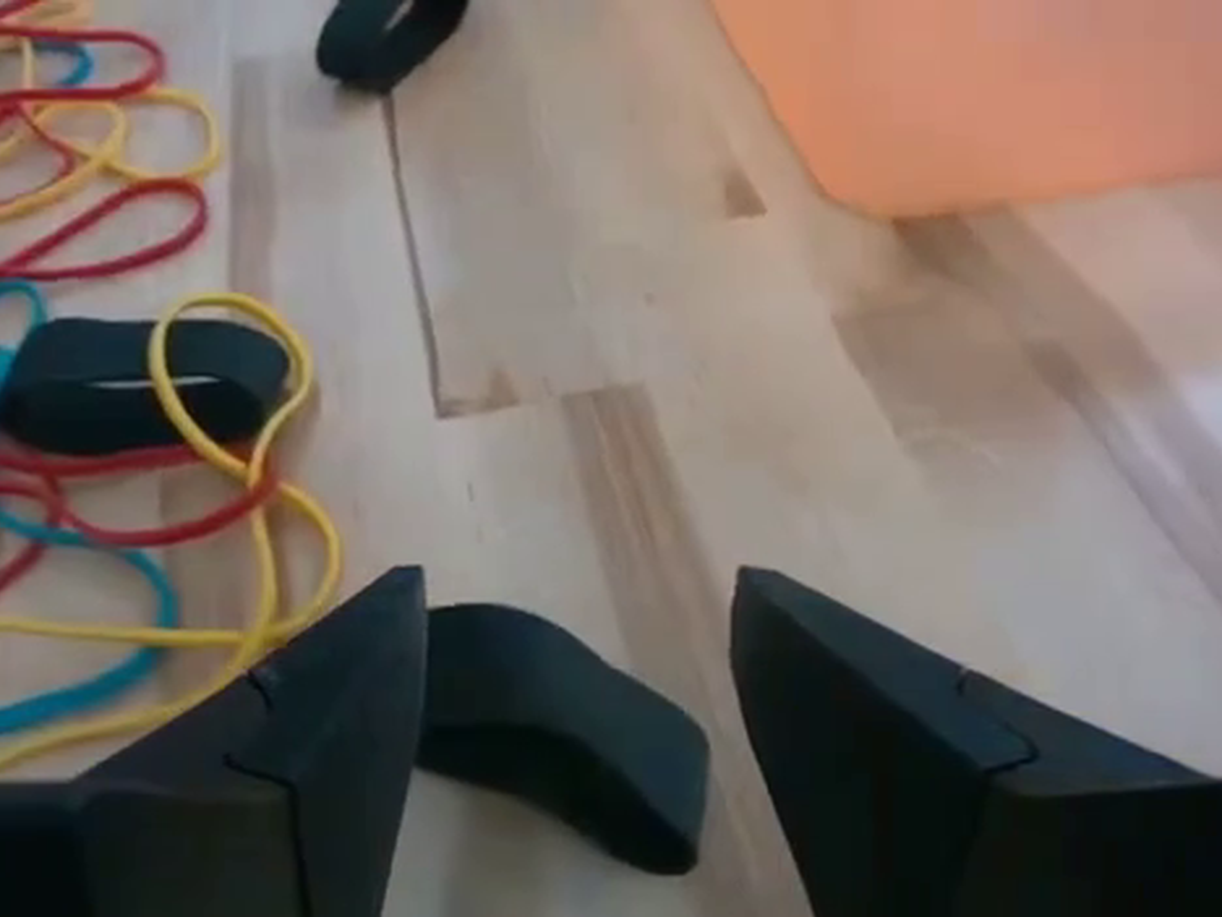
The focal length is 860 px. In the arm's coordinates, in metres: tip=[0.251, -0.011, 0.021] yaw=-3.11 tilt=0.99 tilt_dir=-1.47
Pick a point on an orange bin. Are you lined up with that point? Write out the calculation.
Orange bin: at (954, 103)
Spot straight below the gripper: (600, 671)
Gap right in the image ~ 0.101 m
Gap up in the image ~ 0.156 m
Image right, in the arm's axes = (cos(yaw), sin(yaw)) = (cos(-3.11), sin(-3.11)) = (-1.000, -0.032)
Image up, in the arm's axes = (-sin(yaw), cos(yaw)) = (0.032, -1.000)
Move = gap right * image right + gap up * image up = 0.101 * (-1.000, -0.032) + 0.156 * (0.032, -1.000) = (-0.096, -0.159) m
Goal = tip + move = (0.251, -0.011) + (-0.096, -0.159) = (0.155, -0.170) m
Length of the move = sqrt((-0.096)**2 + (-0.159)**2) = 0.186 m
Lined up (within 0.02 m)? 0.186 >= 0.02, so no
